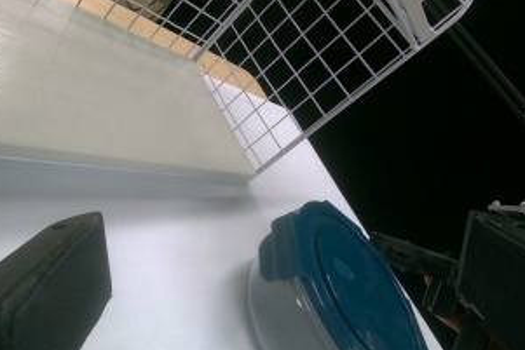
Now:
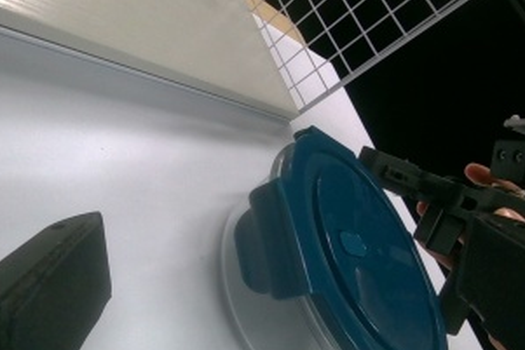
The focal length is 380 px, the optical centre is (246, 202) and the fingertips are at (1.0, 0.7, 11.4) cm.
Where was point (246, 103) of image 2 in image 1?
[200, 174]
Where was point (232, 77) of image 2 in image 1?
[183, 151]
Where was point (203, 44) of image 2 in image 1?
[151, 122]
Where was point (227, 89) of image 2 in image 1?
[178, 165]
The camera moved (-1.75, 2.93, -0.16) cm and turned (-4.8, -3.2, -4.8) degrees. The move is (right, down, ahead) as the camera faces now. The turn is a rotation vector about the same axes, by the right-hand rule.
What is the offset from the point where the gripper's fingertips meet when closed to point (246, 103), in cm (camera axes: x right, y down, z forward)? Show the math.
Same point in image 1: (200, 174)
Lens distortion: small
With the camera's turn undone = (200, 174) rotated by (4.8, 3.2, 4.8) degrees = (225, 139)
Parallax in y = 139 - 103 = 36 px
Pixels from centre = 139 - 202 = -63 px
Depth = (focal length * move down - pixels from centre * move ahead) / parallax = (380 * 2.93 - (-63) * (-0.16)) / 36 = (1113.4 - 10.08) / 36 = 1103.32 / 36 = 30.6 cm
Right of the camera = (x - centre x) * depth / focal length = (246 - 246) * 30.6 / 380 = 0.0 cm
Down from the camera = (y - centre y) * depth / focal length = (103 - 202) * 30.6 / 380 = -8.0 cm
From the fingertips = (right, down, depth) - fingertips = (0.0, -8.0, 30.6) - (1.0, 0.7, 11.4) = (-1.0, -8.7, 19.2) cm
Between the fingers? no
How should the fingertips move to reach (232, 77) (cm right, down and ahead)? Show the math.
Same point in image 1: (183, 151)
Lens distortion: small
With the camera's turn undone = (183, 151) rotated by (4.8, 3.2, 4.8) degrees = (210, 114)
Parallax in y = 114 - 77 = 37 px
Pixels from centre = 114 - 202 = -88 px
Depth = (focal length * move down - pixels from centre * move ahead) / parallax = (380 * 2.93 - (-88) * (-0.16)) / 37 = (1113.4 - 14.08) / 37 = 1099.32 / 37 = 29.7 cm
Right of the camera = (x - centre x) * depth / focal length = (232 - 246) * 29.7 / 380 = -1.1 cm
Down from the camera = (y - centre y) * depth / focal length = (77 - 202) * 29.7 / 380 = -9.8 cm
From the fingertips = (right, down, depth) - fingertips = (-1.1, -9.8, 29.7) - (1.0, 0.7, 11.4) = (-2.1, -10.5, 18.3) cm
Between the fingers? no
